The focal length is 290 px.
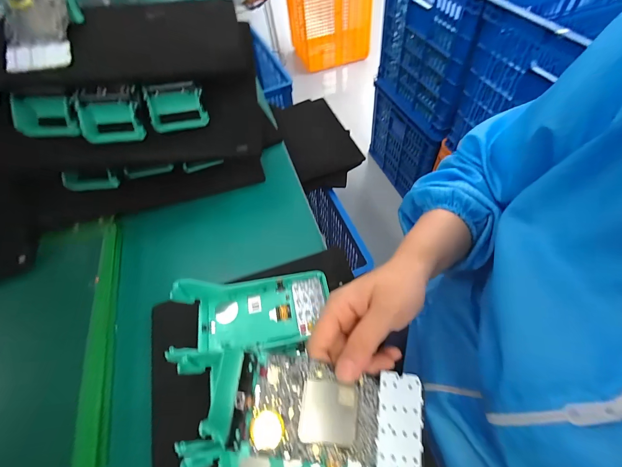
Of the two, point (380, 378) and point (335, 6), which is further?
point (335, 6)

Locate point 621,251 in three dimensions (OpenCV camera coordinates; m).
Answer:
(0.191, 0.011, 0.180)

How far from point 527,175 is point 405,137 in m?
0.98

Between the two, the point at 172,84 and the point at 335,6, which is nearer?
the point at 172,84

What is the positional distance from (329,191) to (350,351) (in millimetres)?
721

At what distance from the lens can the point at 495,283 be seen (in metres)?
0.25

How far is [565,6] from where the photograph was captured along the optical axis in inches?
29.58

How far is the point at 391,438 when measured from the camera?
0.719 ft

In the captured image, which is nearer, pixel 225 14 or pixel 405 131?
pixel 225 14

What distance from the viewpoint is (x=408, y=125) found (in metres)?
1.12

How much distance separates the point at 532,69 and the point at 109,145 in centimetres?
79.0

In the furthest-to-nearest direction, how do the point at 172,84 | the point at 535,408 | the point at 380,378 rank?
1. the point at 172,84
2. the point at 380,378
3. the point at 535,408

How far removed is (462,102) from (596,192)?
773mm

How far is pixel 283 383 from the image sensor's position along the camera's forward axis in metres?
0.22

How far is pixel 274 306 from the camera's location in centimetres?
34.7

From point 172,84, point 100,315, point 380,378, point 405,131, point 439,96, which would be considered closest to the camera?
point 380,378

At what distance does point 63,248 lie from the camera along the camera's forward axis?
0.41 metres

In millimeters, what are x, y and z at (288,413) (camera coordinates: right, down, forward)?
(-16, 133, 216)

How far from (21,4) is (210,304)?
44.6 cm

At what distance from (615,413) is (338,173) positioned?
2.597ft

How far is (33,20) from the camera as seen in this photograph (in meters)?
0.36

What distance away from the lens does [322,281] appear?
13.57 inches

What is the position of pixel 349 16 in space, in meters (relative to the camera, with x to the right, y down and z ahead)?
(0.235, -1.340, 1.806)
